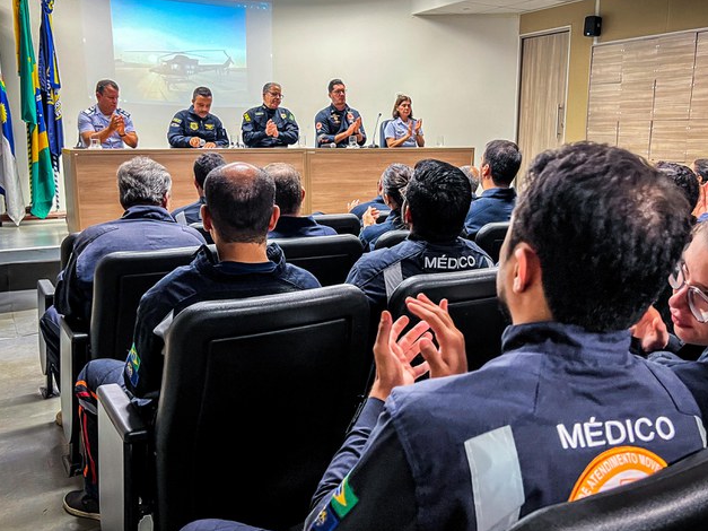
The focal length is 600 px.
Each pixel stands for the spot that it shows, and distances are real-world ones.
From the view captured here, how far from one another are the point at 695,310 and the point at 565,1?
7450mm

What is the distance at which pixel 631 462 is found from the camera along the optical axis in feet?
2.27

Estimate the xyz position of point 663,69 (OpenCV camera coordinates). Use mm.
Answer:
(3423, -2170, 6502)

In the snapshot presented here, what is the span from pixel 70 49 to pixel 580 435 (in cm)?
686

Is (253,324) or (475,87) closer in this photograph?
(253,324)

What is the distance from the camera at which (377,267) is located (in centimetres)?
181

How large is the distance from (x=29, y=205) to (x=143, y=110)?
1.58 m

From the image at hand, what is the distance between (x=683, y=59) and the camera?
628 cm

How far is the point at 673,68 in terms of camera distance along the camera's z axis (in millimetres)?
6393

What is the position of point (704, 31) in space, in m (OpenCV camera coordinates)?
(3.62, -2.43, 6.06)

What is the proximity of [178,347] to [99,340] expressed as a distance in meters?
0.87

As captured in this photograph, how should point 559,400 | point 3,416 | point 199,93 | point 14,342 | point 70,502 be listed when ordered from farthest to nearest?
point 199,93, point 14,342, point 3,416, point 70,502, point 559,400

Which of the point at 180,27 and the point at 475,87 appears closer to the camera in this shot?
the point at 180,27

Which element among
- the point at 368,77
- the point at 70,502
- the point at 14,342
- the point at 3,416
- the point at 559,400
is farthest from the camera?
the point at 368,77

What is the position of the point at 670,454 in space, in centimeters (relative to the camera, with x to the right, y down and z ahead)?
(38, 22, 71)

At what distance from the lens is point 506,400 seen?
66 cm

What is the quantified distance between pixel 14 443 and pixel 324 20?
21.2 ft

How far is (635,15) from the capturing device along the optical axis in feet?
22.0

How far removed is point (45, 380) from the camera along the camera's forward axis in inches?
120

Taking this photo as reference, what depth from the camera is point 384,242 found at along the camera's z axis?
2.25 meters

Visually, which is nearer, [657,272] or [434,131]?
[657,272]

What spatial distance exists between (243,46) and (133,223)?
5.49 m

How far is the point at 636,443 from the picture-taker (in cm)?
69
